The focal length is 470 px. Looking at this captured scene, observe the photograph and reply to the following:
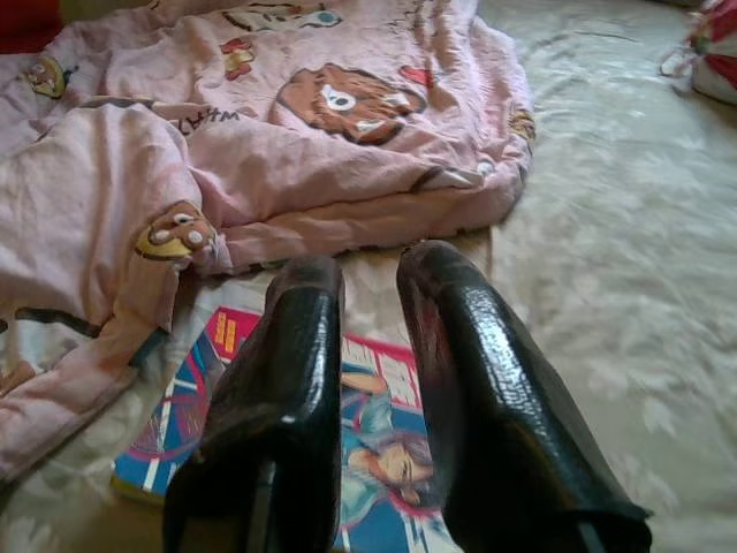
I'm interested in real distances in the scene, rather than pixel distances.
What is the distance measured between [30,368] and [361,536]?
0.809ft

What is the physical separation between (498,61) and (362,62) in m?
0.21

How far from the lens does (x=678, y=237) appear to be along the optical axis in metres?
0.48

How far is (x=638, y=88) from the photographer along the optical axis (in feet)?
2.48

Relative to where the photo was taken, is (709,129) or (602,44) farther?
(602,44)

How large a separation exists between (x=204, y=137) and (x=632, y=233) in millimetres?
453

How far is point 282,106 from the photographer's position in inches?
23.80

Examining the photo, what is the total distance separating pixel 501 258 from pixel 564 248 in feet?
0.24

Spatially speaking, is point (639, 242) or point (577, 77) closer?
point (639, 242)

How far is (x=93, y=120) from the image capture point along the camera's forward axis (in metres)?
0.42

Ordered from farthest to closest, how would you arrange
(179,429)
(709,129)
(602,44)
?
(602,44) → (709,129) → (179,429)

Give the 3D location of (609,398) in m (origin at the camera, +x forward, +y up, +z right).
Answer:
(0.344, -0.095, 0.186)

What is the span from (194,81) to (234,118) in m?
0.23

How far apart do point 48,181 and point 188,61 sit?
0.40 m

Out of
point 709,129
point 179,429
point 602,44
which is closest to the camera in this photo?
point 179,429

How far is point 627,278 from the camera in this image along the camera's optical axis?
437 millimetres

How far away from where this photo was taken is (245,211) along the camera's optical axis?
0.42m

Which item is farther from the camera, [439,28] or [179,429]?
[439,28]

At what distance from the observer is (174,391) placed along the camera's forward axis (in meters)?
0.32

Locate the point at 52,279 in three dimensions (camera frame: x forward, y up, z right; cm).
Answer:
(33.8, -0.6, -22.7)

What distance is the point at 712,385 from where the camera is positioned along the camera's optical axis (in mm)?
355

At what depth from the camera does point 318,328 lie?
66 mm

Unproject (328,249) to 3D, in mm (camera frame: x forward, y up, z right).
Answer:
(431, 20, -32)
